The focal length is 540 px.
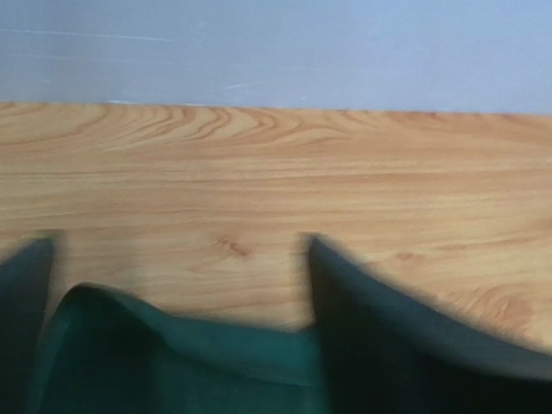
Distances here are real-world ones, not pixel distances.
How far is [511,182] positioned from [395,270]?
0.132 metres

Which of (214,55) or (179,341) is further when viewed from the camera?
(214,55)

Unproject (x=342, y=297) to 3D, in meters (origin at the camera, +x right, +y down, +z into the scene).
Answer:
(0.014, 0.020, 0.122)

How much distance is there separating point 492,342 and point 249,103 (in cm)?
25.4

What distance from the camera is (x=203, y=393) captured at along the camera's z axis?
0.229 metres

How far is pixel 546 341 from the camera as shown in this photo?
1.083 feet

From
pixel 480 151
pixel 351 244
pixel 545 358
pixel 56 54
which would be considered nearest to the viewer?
pixel 545 358

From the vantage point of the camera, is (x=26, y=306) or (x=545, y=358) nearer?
(x=545, y=358)

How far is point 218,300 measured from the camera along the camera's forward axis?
0.256m

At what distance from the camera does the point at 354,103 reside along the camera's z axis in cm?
35.6

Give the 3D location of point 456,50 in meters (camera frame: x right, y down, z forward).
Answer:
(0.105, -0.093, 0.334)

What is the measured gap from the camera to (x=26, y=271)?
0.114 meters

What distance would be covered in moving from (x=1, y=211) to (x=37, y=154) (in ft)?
0.119

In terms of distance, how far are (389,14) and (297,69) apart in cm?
5.5

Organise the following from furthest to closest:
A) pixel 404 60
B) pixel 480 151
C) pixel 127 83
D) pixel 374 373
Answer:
pixel 480 151, pixel 404 60, pixel 127 83, pixel 374 373

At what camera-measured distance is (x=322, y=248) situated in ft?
0.467

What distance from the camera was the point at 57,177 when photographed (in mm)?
249

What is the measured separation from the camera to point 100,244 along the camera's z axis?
0.243 meters

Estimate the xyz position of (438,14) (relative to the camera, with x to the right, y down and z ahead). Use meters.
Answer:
(0.085, -0.103, 0.298)

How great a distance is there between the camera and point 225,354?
0.240 m

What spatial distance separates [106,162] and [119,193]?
19mm

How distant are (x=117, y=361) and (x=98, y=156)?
4.09 inches
